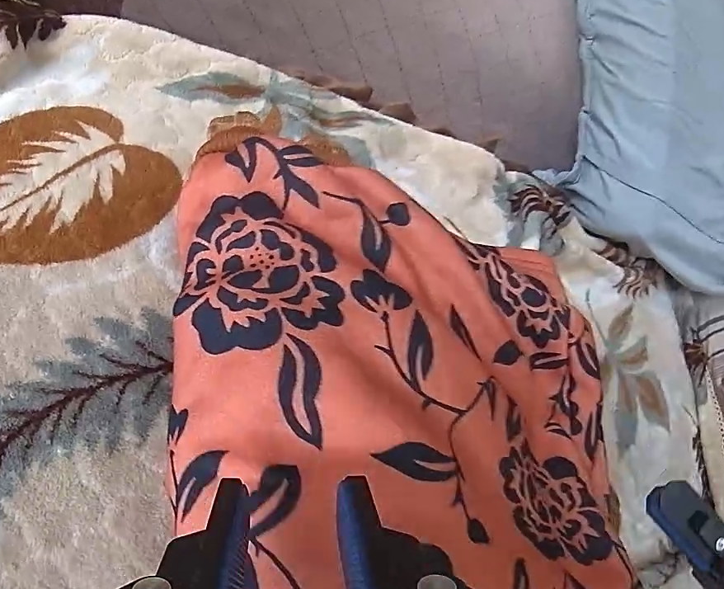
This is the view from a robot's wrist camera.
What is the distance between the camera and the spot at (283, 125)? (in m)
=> 0.370 m
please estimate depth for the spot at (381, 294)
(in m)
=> 0.234 m
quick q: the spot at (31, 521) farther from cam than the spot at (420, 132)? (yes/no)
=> No
